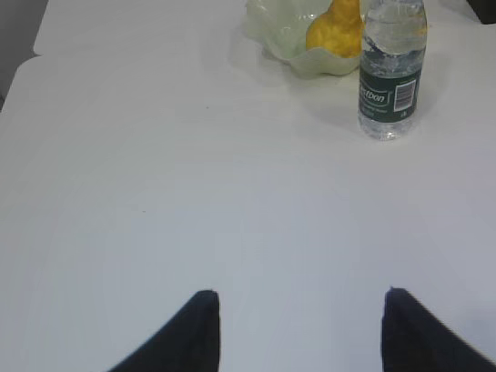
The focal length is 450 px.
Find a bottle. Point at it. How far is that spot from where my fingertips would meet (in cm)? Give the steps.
Where the fingertips would meet: at (300, 321), depth ~ 12.0 cm
Bottle: at (391, 68), depth ~ 40.2 cm
Forward = object depth - fingertip depth = 40.2 - 12.0 = 28.2 cm
Right of the fingertips ~ 8.7 cm
Down from the fingertips ~ -15.3 cm
Total distance = sqrt(forward**2 + right**2 + down**2) = sqrt(28.2**2 + 8.7**2 + (-15.3)**2) = 33.2 cm
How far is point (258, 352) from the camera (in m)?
0.347
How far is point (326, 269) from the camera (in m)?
0.385
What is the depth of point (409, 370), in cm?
9.7
